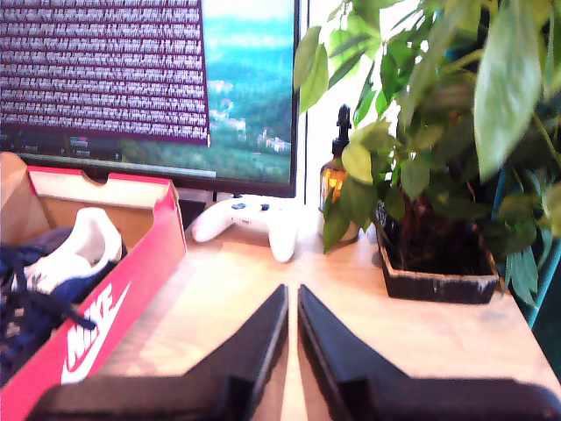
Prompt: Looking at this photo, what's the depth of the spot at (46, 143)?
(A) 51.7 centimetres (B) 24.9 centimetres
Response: A

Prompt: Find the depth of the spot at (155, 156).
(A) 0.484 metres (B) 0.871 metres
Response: A

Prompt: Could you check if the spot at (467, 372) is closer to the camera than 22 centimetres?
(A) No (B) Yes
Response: A

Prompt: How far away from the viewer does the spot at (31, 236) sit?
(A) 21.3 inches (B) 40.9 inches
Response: A

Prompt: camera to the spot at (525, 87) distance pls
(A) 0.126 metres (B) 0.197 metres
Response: B

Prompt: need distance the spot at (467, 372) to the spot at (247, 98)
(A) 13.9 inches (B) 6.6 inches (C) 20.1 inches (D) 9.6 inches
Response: A

